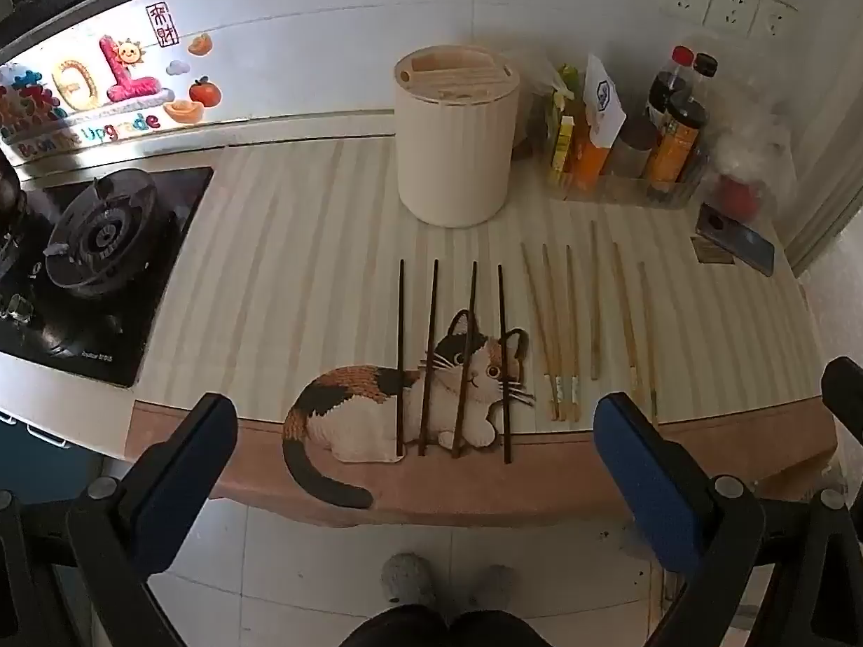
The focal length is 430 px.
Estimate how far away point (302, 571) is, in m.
0.925
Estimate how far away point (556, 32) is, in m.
0.493
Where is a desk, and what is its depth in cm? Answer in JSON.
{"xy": [299, 242], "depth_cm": 54.8}
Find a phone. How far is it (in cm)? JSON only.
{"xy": [737, 242], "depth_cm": 52.3}
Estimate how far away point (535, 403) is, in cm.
42.9
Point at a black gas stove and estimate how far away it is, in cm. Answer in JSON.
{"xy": [88, 255], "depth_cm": 50.7}
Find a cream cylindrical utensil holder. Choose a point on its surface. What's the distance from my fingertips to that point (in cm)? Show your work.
Where the fingertips would meet: pixel (419, 384), depth ≈ 13.1 cm
Cream cylindrical utensil holder: pixel (456, 138), depth ≈ 42.9 cm
Forward = object depth - fingertip depth = 42.9 - 13.1 = 29.8 cm
Right of the fingertips ≈ 3.8 cm
Down from the fingertips ≈ -17.3 cm
Straight-line distance = √(forward² + right² + down²) = √(29.8² + 3.8² + (-17.3)²) = 34.7 cm
